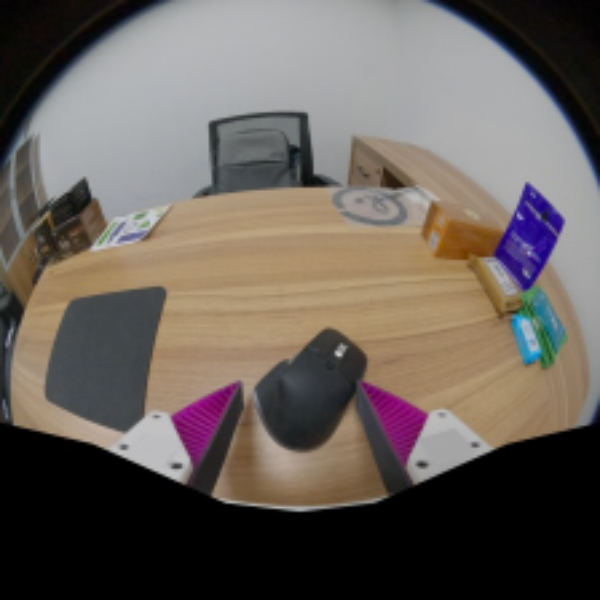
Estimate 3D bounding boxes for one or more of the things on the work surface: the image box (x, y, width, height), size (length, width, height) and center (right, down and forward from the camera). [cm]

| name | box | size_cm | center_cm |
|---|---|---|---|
| black computer mouse | [254, 329, 113, 121] | [10.6, 7.5, 4.9] | [1.0, 7.6, 19.2] |

